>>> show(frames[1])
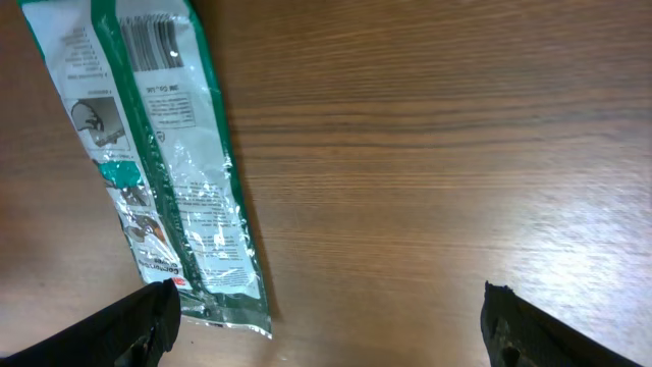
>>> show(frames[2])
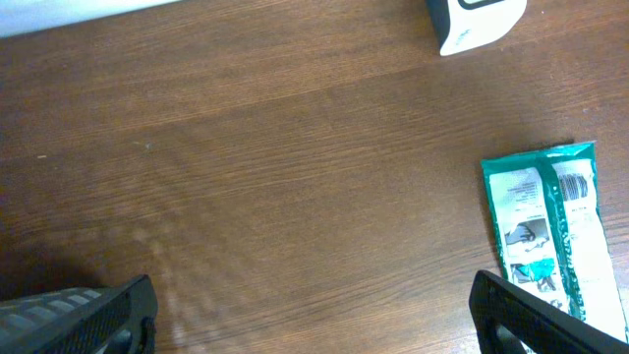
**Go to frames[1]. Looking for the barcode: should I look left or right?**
Left.

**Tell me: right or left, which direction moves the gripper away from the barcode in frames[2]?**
Left.

